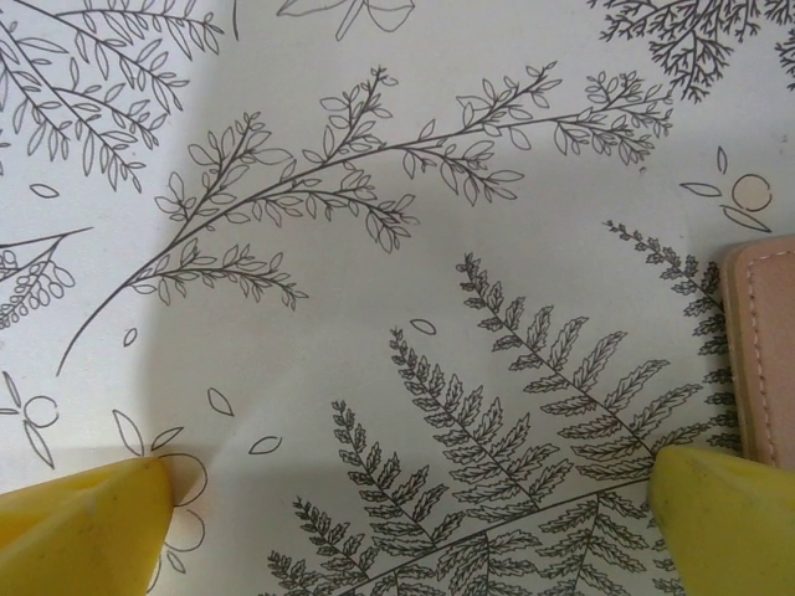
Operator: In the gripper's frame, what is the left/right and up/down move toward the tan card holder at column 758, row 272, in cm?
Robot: Move the gripper 6.4 cm to the right and 3.8 cm up.
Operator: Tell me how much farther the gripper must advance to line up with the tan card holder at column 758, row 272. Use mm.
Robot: About 12 mm, forward only.
